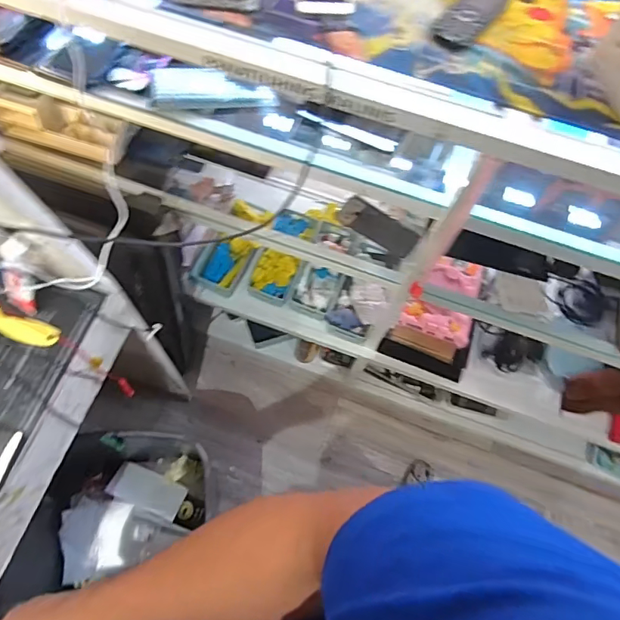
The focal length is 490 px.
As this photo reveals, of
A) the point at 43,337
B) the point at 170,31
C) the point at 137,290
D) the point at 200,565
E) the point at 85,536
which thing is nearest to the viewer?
the point at 200,565

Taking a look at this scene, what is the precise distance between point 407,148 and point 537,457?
91.3cm

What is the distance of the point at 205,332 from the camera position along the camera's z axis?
143.9 centimetres

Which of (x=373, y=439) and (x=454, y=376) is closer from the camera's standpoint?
(x=454, y=376)

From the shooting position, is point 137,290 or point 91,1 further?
point 137,290

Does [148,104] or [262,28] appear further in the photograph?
[148,104]

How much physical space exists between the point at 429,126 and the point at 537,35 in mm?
183

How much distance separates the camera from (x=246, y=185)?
1302mm

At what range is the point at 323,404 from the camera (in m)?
1.412

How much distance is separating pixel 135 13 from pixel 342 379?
110.3 cm

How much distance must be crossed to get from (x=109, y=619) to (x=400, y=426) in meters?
1.063

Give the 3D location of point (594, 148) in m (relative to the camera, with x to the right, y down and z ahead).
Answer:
(0.280, -0.160, 0.482)

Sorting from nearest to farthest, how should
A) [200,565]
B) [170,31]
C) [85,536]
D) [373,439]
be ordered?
[200,565] → [170,31] → [85,536] → [373,439]

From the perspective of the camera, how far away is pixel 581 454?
1383 mm

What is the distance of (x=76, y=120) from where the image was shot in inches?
36.73

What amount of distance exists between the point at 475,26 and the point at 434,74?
0.252 feet

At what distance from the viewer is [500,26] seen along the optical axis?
530 millimetres

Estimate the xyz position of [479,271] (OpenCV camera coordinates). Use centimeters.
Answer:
(42.3, -9.8, 123.5)

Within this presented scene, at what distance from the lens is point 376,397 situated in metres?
1.373

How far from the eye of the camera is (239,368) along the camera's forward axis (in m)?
1.391

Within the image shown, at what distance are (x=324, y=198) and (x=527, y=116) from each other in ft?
2.920

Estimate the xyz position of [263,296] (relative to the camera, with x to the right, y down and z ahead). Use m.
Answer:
(-0.114, -0.036, 1.178)

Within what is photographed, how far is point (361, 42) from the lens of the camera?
50.3cm
